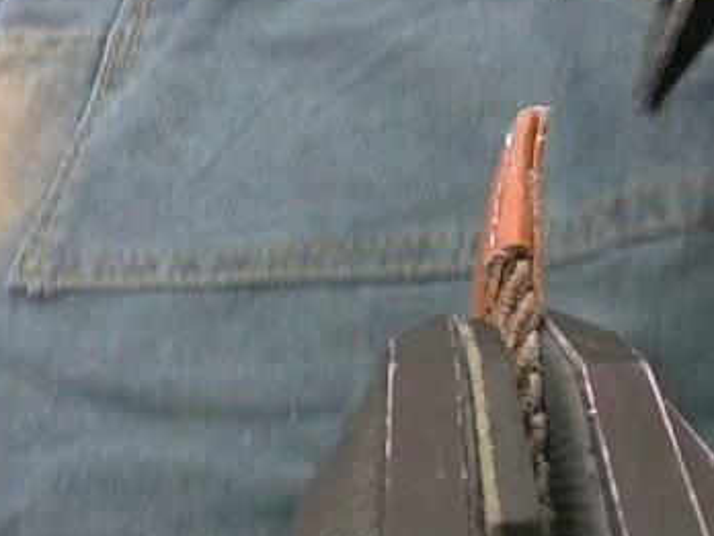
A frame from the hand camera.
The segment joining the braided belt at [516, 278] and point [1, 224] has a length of 20 cm.
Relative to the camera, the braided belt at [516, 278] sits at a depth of 8 cm.
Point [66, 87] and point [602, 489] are 25 cm apart.
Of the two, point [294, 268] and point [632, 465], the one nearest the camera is point [632, 465].
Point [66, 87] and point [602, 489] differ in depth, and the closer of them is point [602, 489].
